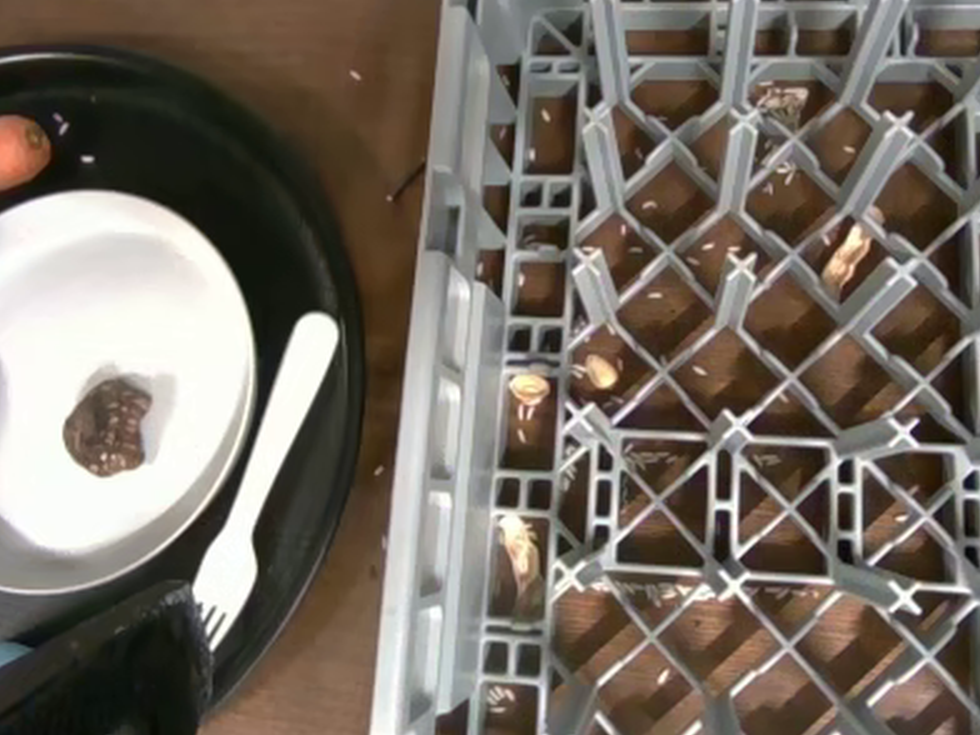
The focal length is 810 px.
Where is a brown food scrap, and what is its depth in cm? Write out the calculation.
Location: (103, 438)
Opposite edges: (99, 476), (112, 379)
Size in the image = √((112 − 99)² + (476 − 379)²) = 98 px
Real size ≈ 4.4 cm
Distance from the camera = focal length × real size / size in the image = 810 × 4.4 / 98 = 36.4 cm
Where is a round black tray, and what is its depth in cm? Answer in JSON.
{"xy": [153, 138], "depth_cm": 41.3}
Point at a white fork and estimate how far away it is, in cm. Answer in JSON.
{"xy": [226, 581], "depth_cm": 35.6}
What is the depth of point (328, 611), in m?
0.358
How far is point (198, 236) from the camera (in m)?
0.380
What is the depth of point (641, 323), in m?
0.368
